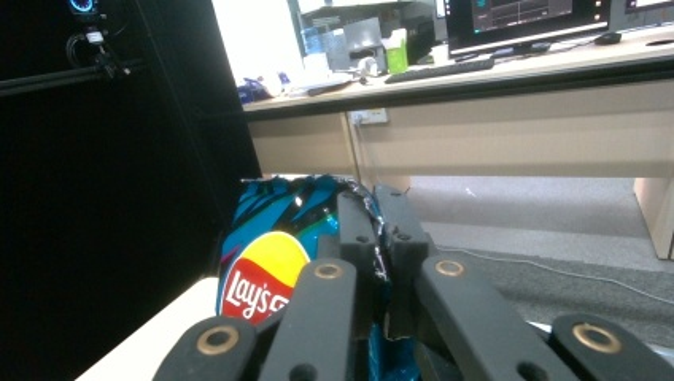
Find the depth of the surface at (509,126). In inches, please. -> 50.4 inches
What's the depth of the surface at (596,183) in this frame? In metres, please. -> 1.776 metres
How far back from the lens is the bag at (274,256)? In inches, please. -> 5.5 inches
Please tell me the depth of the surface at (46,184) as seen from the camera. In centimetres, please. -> 103.7 centimetres
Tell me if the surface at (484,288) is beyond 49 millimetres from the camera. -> yes
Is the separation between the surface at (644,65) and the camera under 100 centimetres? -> yes
